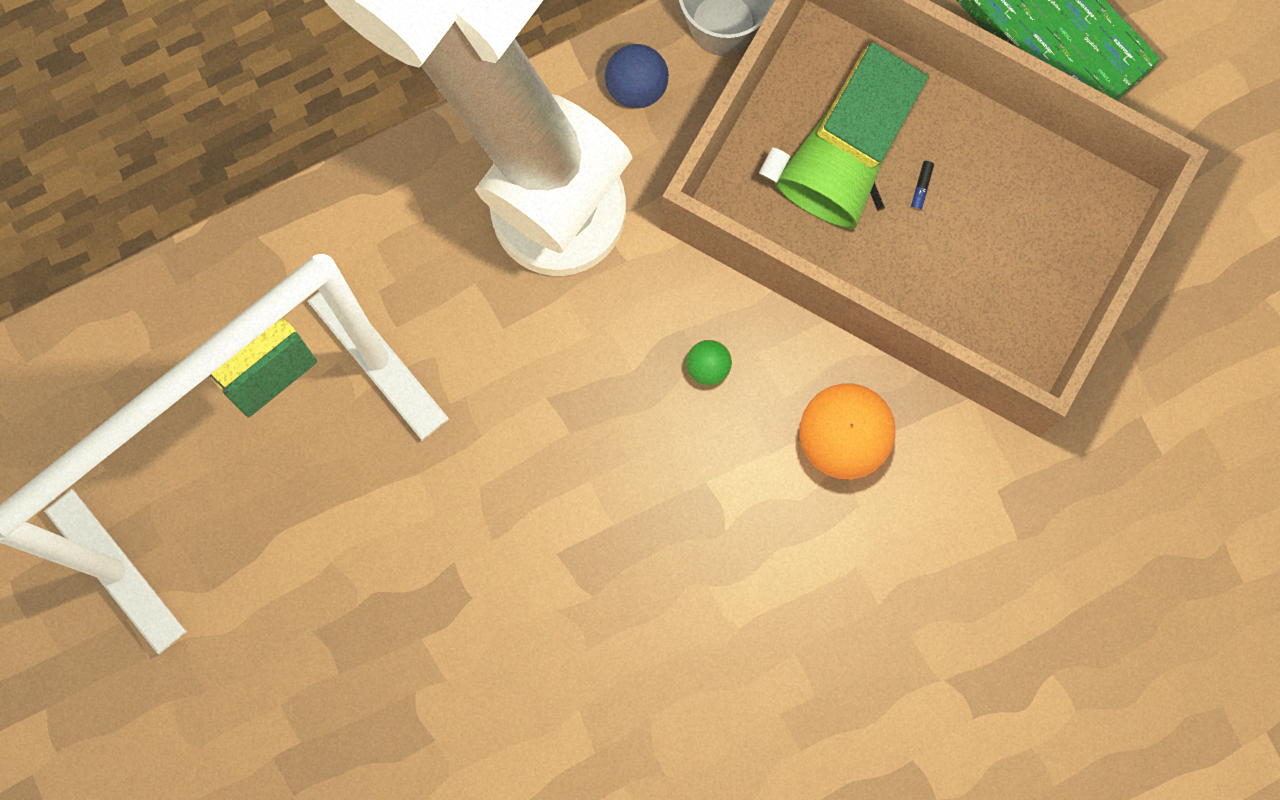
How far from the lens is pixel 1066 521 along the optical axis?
2006mm

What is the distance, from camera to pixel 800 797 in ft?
6.457

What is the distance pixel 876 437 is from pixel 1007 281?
206mm

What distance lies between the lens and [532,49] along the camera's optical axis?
304.6cm

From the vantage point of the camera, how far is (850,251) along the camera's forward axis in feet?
6.695

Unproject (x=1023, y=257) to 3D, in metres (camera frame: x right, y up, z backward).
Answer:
(0.339, 0.126, -2.040)

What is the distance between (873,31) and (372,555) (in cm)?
64.3

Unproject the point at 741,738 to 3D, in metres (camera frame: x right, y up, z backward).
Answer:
(0.087, -0.290, -1.976)

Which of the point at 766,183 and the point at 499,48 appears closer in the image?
the point at 499,48

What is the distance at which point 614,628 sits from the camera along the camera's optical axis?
6.530ft

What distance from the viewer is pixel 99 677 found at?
1.982 m

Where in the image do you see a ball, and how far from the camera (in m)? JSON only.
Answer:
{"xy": [709, 362], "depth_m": 1.987}

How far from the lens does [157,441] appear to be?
2.015 metres

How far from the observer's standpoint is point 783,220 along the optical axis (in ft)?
6.709

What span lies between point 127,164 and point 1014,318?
142.6 centimetres

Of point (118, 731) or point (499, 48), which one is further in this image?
point (118, 731)

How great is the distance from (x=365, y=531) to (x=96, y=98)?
4.085 feet
